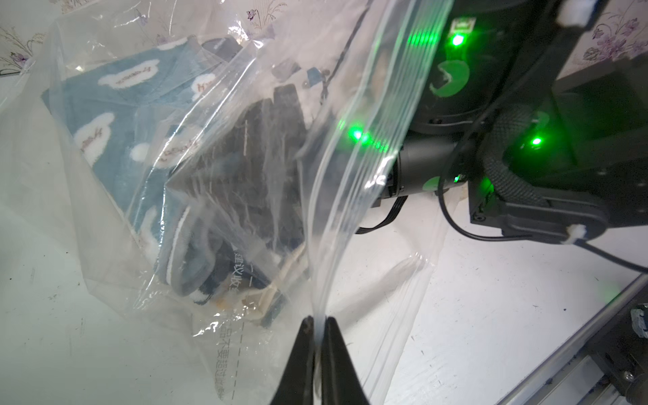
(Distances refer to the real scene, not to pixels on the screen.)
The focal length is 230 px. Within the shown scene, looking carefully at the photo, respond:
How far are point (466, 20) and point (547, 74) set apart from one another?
46mm

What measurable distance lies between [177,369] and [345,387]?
0.254 m

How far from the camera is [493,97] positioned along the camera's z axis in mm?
119

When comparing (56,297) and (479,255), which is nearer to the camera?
(56,297)

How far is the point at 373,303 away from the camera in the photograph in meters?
0.280

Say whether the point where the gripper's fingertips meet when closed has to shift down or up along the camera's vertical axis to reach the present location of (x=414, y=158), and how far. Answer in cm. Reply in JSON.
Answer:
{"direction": "up", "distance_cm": 7.6}

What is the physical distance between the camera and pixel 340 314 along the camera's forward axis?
271 mm

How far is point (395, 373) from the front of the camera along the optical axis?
25.0 cm

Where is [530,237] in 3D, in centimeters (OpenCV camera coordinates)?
(12.8, 2.2, 13.9)

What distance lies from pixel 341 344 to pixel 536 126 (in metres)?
0.163

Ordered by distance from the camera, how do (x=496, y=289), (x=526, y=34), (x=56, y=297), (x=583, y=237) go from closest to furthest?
(x=526, y=34)
(x=583, y=237)
(x=56, y=297)
(x=496, y=289)

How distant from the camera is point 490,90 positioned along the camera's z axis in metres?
0.116

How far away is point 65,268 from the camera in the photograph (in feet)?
0.848

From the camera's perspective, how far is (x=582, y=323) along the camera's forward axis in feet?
0.977

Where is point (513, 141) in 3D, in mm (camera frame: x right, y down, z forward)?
(108, -31, 128)

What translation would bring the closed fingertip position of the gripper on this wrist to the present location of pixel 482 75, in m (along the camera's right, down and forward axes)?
(0.078, -0.107, 0.014)

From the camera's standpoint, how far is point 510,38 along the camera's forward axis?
9.7cm

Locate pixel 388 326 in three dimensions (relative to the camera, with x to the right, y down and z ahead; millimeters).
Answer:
(80, 142, 270)

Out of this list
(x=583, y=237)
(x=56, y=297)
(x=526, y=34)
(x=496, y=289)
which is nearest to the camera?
(x=526, y=34)

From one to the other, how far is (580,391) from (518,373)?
72 millimetres

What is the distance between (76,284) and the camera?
0.829 ft

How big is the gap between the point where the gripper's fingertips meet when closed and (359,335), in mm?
199

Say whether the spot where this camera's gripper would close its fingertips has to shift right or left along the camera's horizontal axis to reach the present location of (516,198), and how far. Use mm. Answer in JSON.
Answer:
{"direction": "right", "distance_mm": 113}

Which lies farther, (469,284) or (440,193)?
(469,284)

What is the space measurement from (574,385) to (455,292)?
0.152 m
